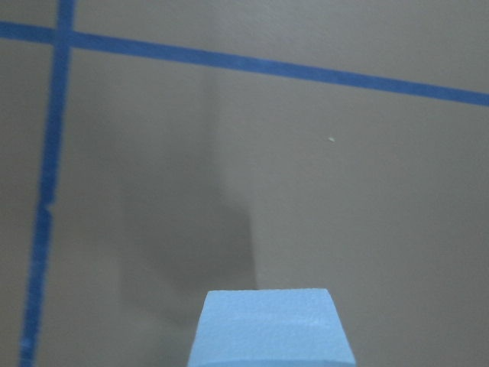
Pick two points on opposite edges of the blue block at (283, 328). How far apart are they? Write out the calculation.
Physical size ≈ 6.2 cm
Opposite edges: (198, 328), (341, 328)
Size in the image = 341 − 198 = 143 px
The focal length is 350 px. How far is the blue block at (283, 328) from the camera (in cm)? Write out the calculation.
Distance from the camera = focal length × physical size / size in the image = 350 × 6.2 / 143 = 15.2 cm
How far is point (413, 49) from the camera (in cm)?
26.6
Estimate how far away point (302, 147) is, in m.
0.248
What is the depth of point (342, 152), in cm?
25.5
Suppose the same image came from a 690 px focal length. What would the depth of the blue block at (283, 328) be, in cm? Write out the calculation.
Distance from the camera = focal length × physical size / size in the image = 690 × 6.2 / 143 = 29.9 cm
